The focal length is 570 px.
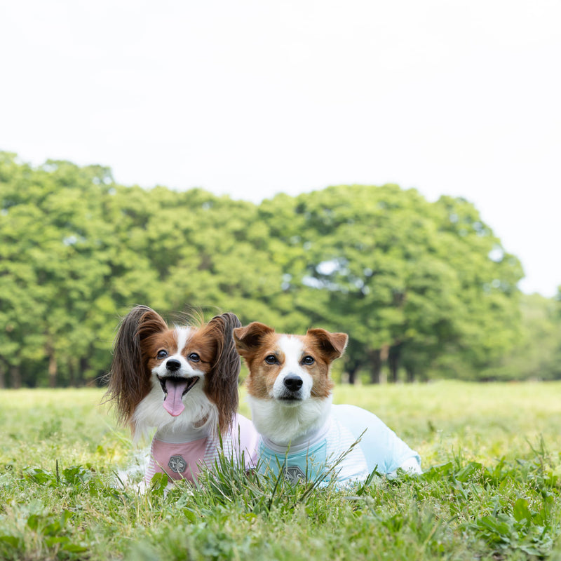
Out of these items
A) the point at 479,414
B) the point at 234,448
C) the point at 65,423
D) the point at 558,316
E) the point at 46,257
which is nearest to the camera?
the point at 234,448

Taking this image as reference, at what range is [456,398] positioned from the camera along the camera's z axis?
1339 cm

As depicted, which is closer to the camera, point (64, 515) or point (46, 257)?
point (64, 515)

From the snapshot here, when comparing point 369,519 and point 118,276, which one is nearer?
point 369,519

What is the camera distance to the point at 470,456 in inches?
202

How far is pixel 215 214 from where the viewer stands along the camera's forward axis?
27.8 meters

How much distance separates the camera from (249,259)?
2697 cm

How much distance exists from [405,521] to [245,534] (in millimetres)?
764

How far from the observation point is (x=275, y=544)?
2.32 metres

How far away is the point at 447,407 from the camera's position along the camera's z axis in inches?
435

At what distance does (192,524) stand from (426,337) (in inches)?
1090

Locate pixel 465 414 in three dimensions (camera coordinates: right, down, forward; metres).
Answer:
(3.18, 2.30, 9.72)

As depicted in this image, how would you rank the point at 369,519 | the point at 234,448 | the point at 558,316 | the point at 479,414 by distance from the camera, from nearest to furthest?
the point at 369,519, the point at 234,448, the point at 479,414, the point at 558,316

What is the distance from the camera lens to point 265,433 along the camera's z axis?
3.75 metres

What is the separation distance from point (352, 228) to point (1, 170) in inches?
649

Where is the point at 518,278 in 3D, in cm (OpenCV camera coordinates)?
(1291, -10, 3072)

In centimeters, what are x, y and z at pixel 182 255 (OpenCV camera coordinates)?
(-468, -119, 2708)

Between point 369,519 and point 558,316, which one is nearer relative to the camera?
point 369,519

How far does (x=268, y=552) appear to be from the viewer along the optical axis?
2287 millimetres

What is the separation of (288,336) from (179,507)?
128 centimetres

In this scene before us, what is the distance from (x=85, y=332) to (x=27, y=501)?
21.7 m

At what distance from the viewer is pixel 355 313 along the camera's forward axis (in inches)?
1060

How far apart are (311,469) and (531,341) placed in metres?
45.4
